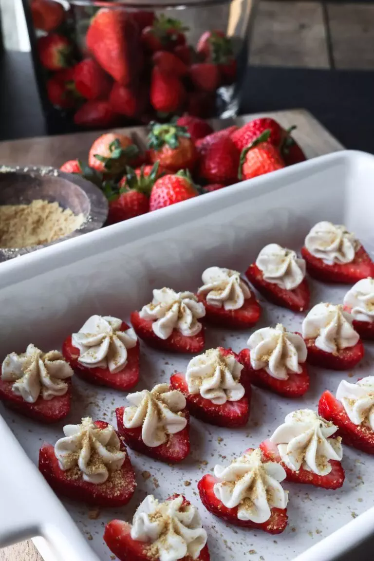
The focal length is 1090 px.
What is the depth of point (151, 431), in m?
0.459
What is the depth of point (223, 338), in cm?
53.3
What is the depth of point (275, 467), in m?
0.444
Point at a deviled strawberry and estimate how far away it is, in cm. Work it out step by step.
Location: (89, 465)
Edge pixels: (43, 442), (134, 488)
Apparent size = sqrt((134 - 43)^2 + (488 - 442)^2) = 102 px
True size ≈ 4.1 cm
Distance from the camera = focal length * true size / apparent size = 1090 * 4.1 / 102 = 43.8 cm
